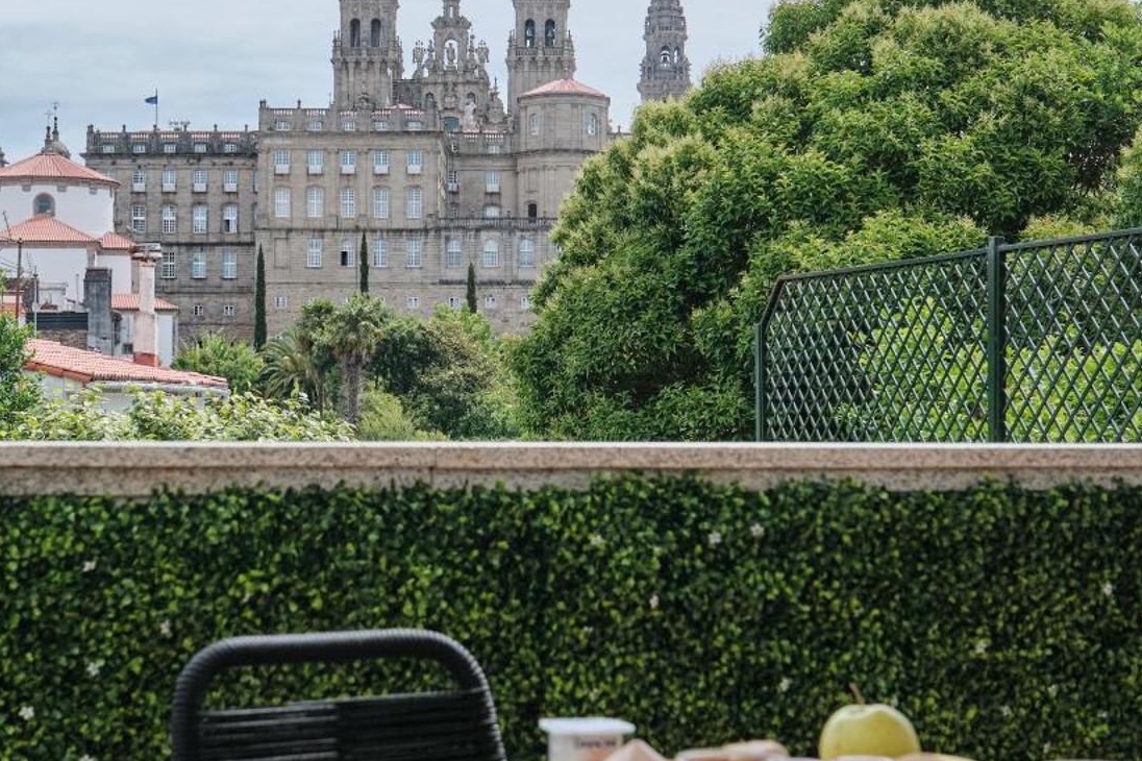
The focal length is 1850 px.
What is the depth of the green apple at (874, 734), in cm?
222.9
